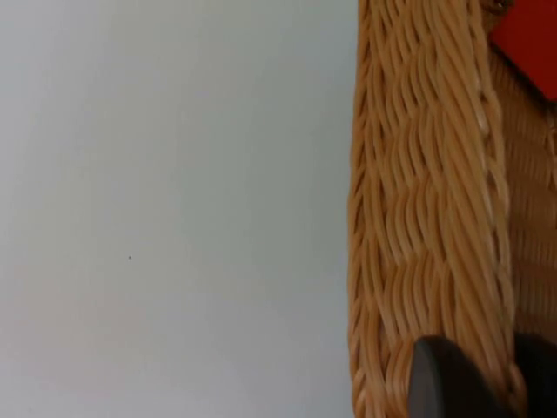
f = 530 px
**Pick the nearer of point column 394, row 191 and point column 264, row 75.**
Point column 394, row 191.

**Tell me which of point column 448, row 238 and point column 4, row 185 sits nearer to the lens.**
Point column 448, row 238.

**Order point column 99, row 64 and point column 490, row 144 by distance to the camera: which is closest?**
Point column 490, row 144.

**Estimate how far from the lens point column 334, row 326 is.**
11.6 inches.

